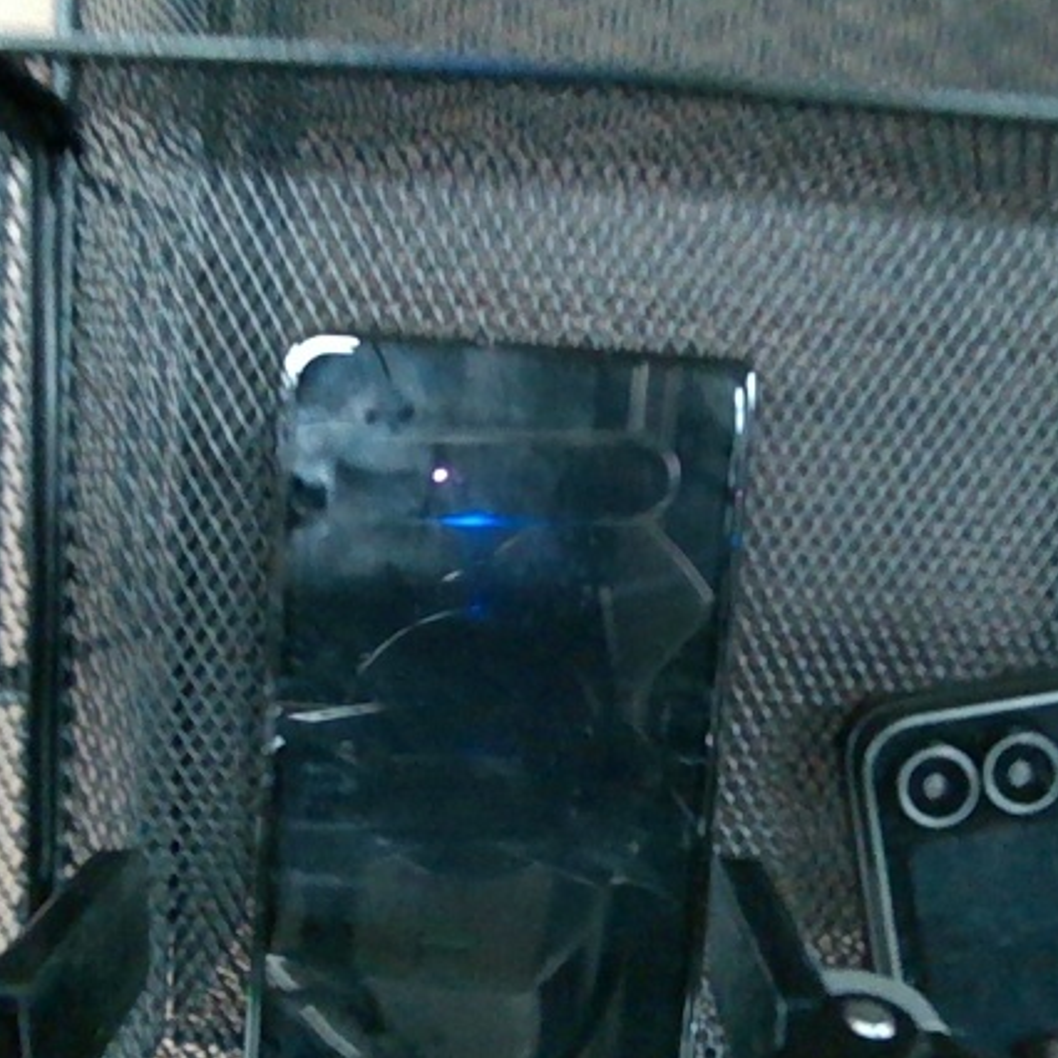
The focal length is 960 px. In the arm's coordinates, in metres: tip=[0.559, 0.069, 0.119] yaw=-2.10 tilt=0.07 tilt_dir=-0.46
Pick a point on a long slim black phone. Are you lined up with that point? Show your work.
Long slim black phone: pixel (495, 751)
Going straight down, the gripper lands at: (437, 880)
Error right in the image ≈ 0.011 m
Error up in the image ≈ 0.027 m
Image right, in the arm's axes = (cos(yaw), sin(yaw)) = (cos(-2.10), sin(-2.10)) = (-0.505, -0.863)
Image up, in the arm's axes = (-sin(yaw), cos(yaw)) = (0.863, -0.505)
Move = error right × image right + error up × image up = 0.011 × (-0.505, -0.863) + 0.027 × (0.863, -0.505) = (0.018, -0.023) m
New position = tip + move = (0.559, 0.069) + (0.018, -0.023) = (0.577, 0.046) m
Length of the move = √(0.018² + (-0.023)²) = 0.029 m
Lined up (within 0.02 m)? 0.029 ≥ 0.02, so no
